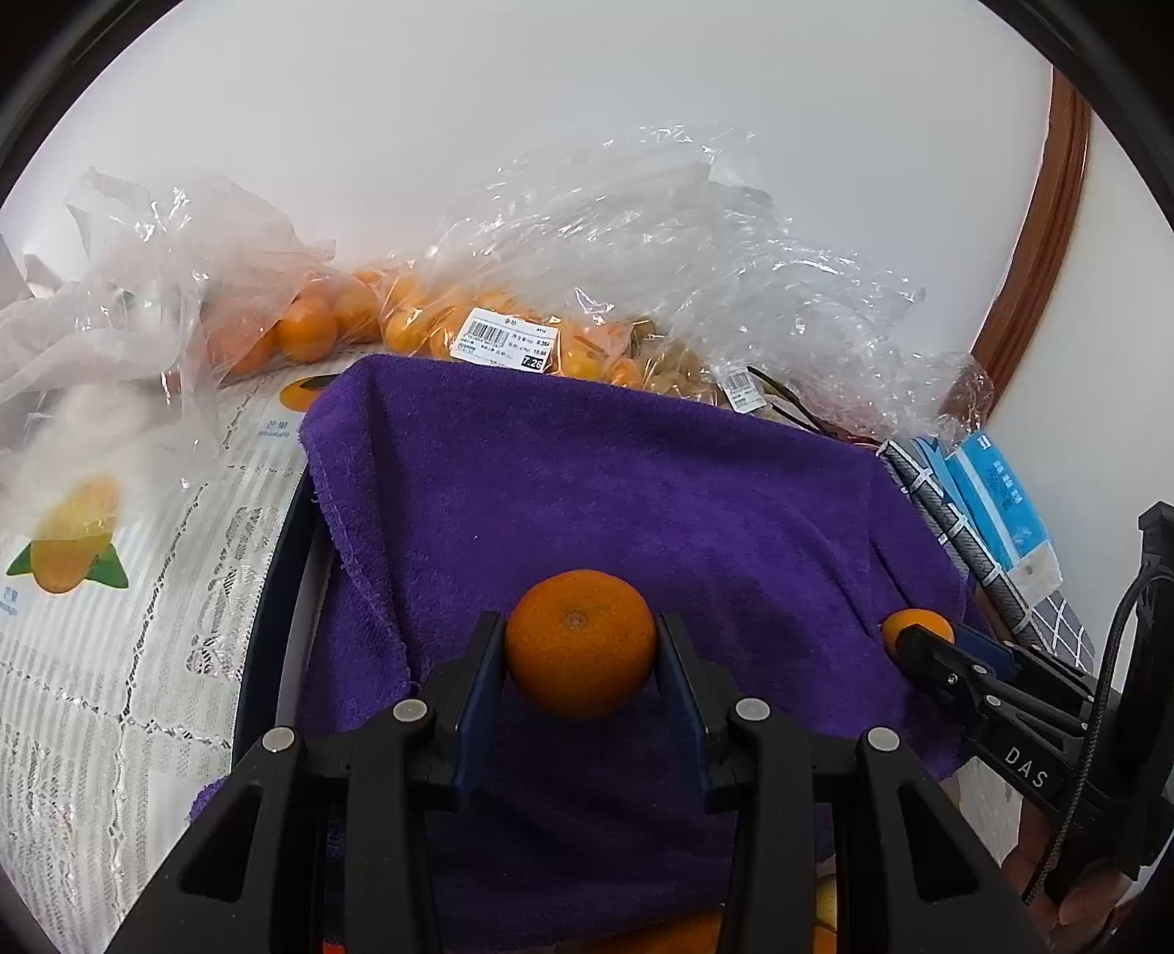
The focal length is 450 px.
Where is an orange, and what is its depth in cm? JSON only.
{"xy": [580, 643], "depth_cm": 10.3}
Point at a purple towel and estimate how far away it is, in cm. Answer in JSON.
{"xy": [587, 478], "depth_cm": 21.1}
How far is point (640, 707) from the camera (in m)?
0.135
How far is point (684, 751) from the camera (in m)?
0.077
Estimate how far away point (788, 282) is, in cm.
32.3
